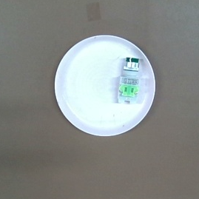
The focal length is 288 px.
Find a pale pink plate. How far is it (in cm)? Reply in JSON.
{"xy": [88, 90], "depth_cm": 54.4}
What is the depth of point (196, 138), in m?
0.567
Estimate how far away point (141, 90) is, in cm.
54.0
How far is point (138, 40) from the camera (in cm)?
52.2
